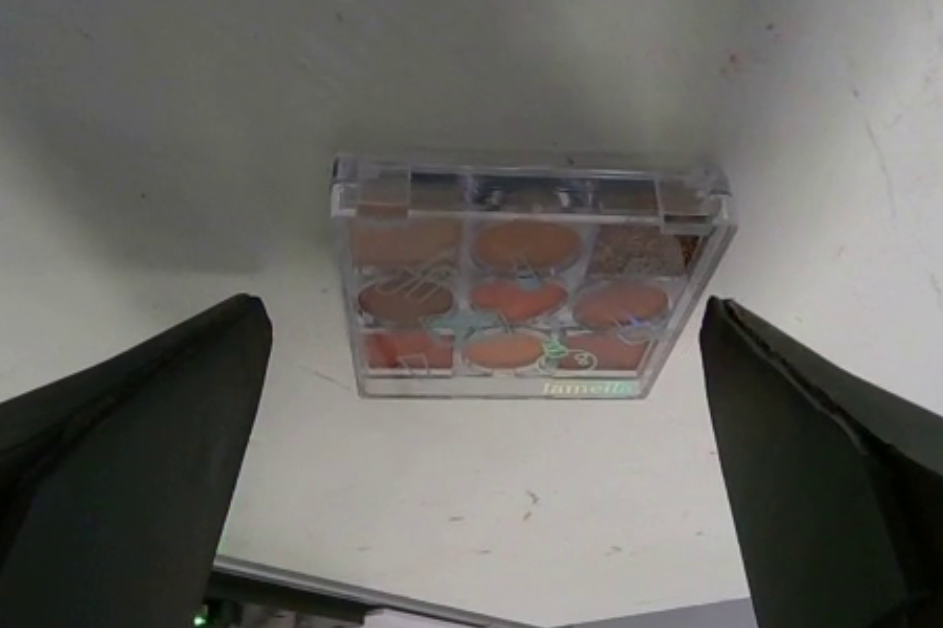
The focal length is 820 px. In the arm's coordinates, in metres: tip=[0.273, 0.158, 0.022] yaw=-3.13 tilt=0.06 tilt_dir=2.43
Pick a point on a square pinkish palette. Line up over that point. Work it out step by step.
Square pinkish palette: pixel (520, 273)
Where the gripper would land: (482, 286)
Gap right in the picture ≈ 0.007 m
Gap up in the picture ≈ 0.004 m
Picture right, in the arm's axes = (cos(yaw), sin(yaw)) = (cos(-3.13), sin(-3.13)) = (-1.000, -0.012)
Picture up, in the arm's axes = (-sin(yaw), cos(yaw)) = (0.012, -1.000)
Move = gap right · picture right + gap up · picture up = 0.007 · (-1.000, -0.012) + 0.004 · (0.012, -1.000) = (-0.007, -0.004) m
Goal = tip + move = (0.273, 0.158) + (-0.007, -0.004) = (0.266, 0.154) m
Distance to move = √((-0.007)² + (-0.004)²) = 0.008 m
Lined up to begin with (within 0.02 m)? 0.008 < 0.02, so yes
